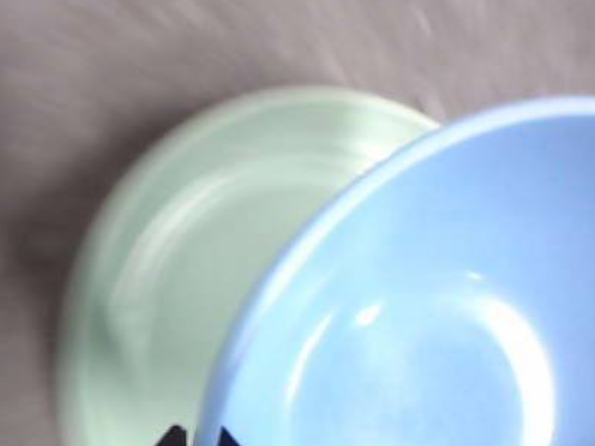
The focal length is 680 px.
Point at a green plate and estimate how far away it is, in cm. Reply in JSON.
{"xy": [195, 222], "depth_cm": 24.4}
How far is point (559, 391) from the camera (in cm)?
15.9
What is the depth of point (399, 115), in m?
0.260
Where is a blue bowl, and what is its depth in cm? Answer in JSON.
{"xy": [442, 371], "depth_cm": 15.7}
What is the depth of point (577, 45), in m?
0.331
